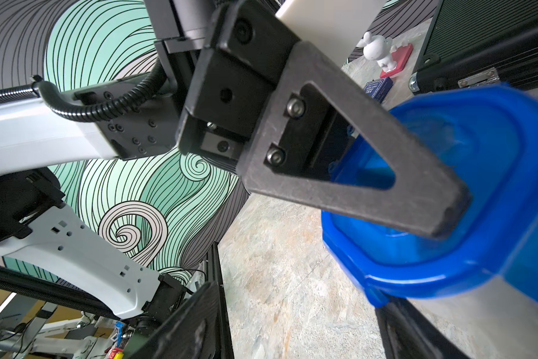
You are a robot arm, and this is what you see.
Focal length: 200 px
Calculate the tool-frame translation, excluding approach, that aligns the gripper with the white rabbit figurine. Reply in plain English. 0.155 metres to the right and 0.125 metres up, then it's aligned.
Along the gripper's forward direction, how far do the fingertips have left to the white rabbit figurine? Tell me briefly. Looks like 0.376 metres.
